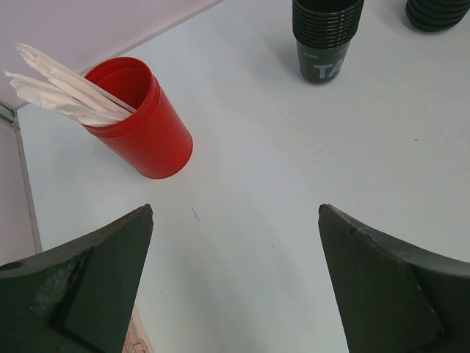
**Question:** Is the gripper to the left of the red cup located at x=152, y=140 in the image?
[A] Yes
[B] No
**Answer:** [B]

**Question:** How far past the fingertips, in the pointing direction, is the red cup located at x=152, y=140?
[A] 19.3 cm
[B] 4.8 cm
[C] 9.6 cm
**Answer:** [A]

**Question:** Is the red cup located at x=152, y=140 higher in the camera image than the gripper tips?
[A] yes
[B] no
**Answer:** [A]

